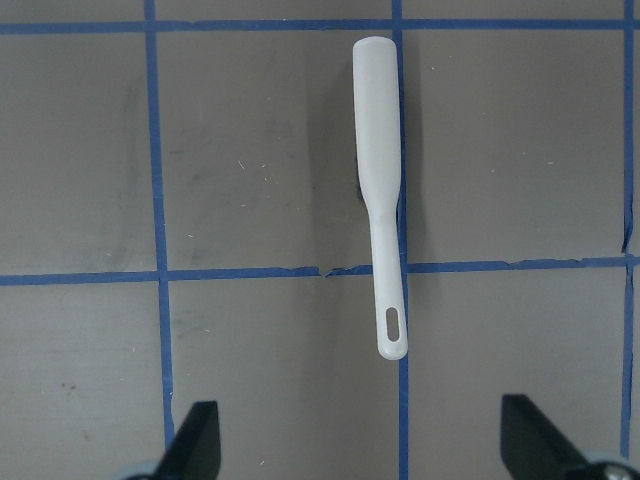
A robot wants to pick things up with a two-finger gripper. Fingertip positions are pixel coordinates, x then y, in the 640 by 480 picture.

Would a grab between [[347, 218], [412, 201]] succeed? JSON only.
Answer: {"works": true}

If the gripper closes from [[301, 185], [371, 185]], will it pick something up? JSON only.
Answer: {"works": false, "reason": "finger_hits_object"}

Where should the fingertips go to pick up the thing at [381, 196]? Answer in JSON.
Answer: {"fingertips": [[347, 196], [405, 195]]}

